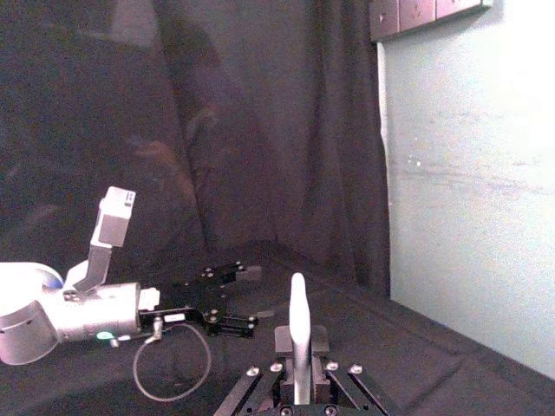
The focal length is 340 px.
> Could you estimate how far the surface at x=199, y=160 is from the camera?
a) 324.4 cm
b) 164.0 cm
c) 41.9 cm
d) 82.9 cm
d)
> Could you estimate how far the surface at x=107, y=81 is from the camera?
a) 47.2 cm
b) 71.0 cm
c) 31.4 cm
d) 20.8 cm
b)
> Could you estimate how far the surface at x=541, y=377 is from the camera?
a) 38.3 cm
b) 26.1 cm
a)
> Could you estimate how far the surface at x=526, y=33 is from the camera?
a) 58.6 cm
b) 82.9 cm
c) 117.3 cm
a)
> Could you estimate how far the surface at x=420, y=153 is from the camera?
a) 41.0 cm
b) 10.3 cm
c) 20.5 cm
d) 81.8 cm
d)
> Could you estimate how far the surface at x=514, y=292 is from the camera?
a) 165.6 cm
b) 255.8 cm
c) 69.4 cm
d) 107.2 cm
c)
